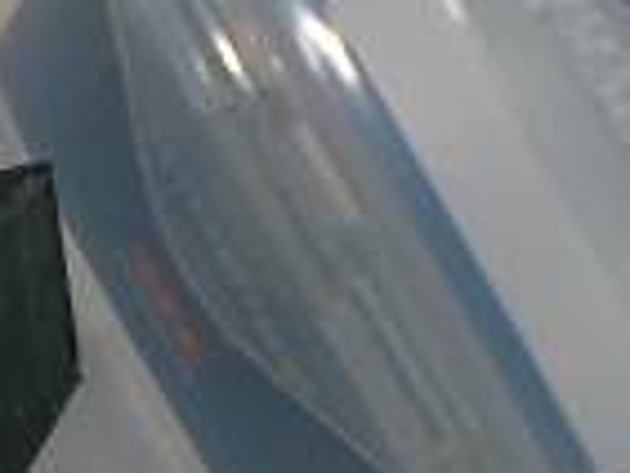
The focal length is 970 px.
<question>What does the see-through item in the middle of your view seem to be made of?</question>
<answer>Clear plastic</answer>
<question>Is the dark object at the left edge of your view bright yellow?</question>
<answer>No, the object at the left edge is a very dark green or nearly black.</answer>
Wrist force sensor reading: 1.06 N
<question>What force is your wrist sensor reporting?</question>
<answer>1.06 N</answer>
<question>What's the range from the camera to the spot near column 466, row 162?</question>
<answer>11.1 centimetres</answer>
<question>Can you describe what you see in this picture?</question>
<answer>A blurry close-up shows a shiny, see-through item over a blue surface with a small reddish mark, with pale areas around it and a dark angular object at the left edge.</answer>
